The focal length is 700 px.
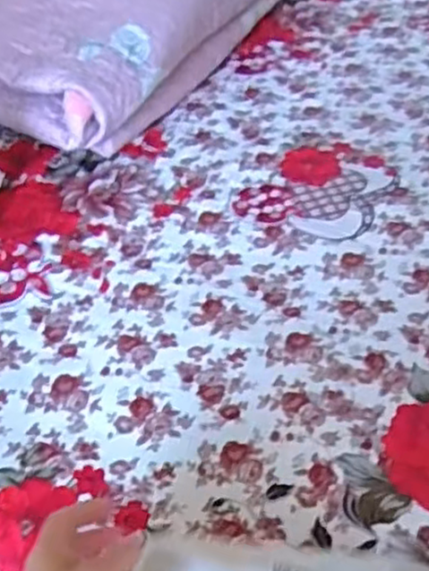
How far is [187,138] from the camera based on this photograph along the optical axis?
38.22 inches

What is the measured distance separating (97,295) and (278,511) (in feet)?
1.023

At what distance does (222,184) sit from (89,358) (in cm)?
32.2

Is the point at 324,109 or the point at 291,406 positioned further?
the point at 324,109

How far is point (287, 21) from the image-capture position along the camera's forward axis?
49.55 inches

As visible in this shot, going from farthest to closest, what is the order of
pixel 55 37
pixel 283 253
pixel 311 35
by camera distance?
1. pixel 311 35
2. pixel 55 37
3. pixel 283 253

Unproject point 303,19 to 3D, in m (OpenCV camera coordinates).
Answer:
(0.148, -0.442, 1.262)

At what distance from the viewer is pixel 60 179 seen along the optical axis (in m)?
0.897

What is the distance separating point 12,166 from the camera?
36.30 inches

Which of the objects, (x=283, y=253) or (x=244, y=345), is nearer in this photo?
(x=244, y=345)

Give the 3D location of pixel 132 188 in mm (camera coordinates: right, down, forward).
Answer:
(-101, -116, 879)

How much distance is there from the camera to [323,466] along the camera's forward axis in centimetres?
57.0

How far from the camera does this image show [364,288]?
2.461 ft

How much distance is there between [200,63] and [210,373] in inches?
23.46

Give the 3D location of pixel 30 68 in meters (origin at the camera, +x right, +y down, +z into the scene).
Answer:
(-0.234, -0.271, 0.924)

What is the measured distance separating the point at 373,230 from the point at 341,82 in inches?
14.38

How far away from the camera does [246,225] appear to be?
0.830m

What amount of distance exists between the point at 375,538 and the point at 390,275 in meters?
0.329

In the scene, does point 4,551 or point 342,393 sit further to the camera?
point 342,393

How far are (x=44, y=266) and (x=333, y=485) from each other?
0.396 meters

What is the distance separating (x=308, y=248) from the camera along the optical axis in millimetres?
799

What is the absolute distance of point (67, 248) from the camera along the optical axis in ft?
2.579

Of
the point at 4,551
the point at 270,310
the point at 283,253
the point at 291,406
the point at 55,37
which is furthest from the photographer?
the point at 55,37
